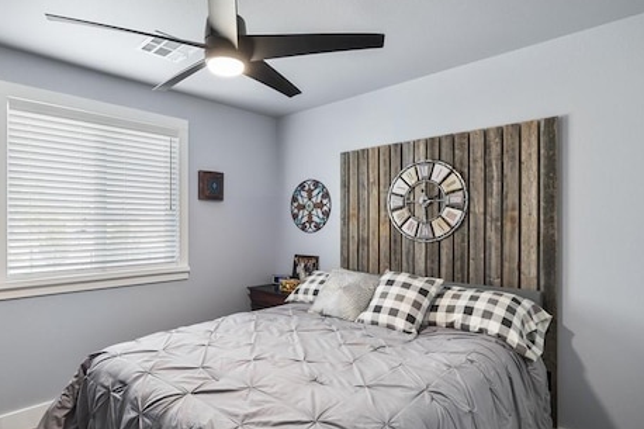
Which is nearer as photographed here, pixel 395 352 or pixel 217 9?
pixel 217 9

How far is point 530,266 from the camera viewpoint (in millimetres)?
2637

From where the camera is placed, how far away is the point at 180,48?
247 centimetres

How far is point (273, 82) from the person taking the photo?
2044 millimetres

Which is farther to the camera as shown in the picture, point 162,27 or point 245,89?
point 245,89

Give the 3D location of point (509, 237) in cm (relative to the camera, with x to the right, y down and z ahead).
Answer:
(123, 15, 273)

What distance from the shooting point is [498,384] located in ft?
6.18

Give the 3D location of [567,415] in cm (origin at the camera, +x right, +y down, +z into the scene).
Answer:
(148, 123, 252)

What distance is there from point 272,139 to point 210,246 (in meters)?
1.36

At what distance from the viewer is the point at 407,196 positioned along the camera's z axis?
3.21 meters

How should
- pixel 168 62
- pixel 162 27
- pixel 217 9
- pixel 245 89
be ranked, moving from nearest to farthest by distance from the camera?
pixel 217 9 → pixel 162 27 → pixel 168 62 → pixel 245 89

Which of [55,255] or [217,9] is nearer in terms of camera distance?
[217,9]

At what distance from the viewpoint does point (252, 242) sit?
13.1ft

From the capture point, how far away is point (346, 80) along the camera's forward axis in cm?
323

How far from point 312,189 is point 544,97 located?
2007 mm

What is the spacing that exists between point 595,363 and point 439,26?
7.14 ft

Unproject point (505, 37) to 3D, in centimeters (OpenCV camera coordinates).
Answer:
(111, -109, 257)

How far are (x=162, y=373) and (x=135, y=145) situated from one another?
7.05 feet

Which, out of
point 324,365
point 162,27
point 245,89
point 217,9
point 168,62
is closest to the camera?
point 217,9

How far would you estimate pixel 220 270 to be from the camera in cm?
369

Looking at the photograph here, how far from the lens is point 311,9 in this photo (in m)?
2.14

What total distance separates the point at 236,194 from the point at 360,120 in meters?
1.38

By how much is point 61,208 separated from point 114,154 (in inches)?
23.2
